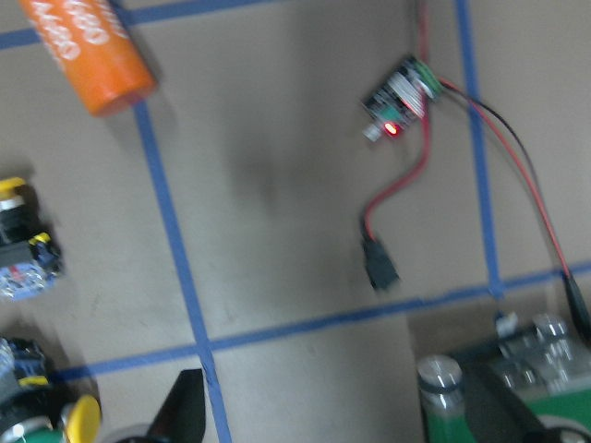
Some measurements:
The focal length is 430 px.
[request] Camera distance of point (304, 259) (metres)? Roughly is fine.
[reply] 0.33 m.
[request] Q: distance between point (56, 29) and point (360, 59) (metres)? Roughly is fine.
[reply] 0.19 m.
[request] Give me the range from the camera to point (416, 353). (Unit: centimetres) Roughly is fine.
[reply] 35 cm.
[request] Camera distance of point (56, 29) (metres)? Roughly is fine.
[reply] 0.25 m.
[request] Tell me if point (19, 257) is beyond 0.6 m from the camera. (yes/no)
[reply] No.
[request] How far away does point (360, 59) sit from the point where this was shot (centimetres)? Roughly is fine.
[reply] 31 cm.
